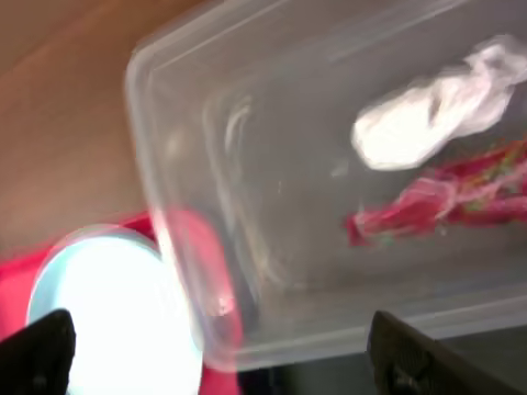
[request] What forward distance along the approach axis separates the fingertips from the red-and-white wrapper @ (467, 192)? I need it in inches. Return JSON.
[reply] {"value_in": 5.0}
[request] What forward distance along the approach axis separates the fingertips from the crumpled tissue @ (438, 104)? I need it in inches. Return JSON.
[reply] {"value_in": 5.1}
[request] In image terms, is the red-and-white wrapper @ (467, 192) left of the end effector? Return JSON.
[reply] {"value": false}
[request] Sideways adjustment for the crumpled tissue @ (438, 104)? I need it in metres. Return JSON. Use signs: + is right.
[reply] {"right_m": 0.121}
